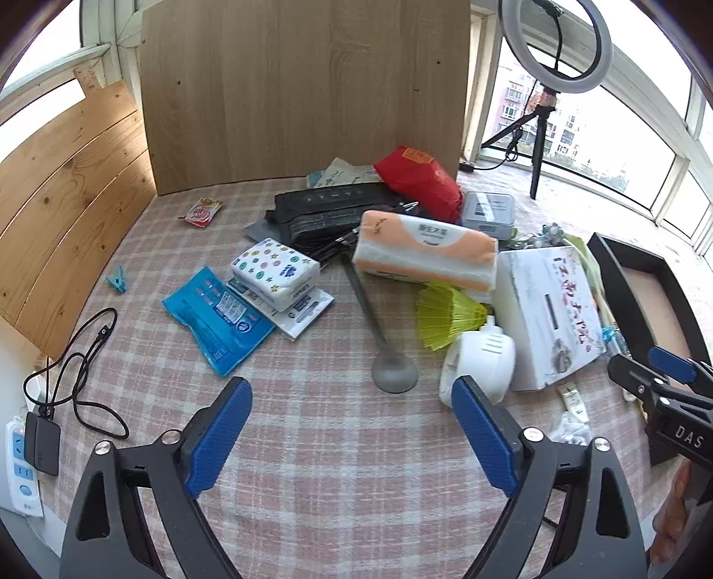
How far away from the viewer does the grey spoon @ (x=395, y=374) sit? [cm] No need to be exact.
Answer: 21
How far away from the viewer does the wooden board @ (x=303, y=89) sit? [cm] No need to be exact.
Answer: 30
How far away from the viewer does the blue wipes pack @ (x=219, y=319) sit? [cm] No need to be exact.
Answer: 24
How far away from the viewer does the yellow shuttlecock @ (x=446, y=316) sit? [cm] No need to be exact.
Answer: 20
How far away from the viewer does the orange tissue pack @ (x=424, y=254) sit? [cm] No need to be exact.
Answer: 19
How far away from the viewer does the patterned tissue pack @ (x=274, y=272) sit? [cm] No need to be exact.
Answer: 23
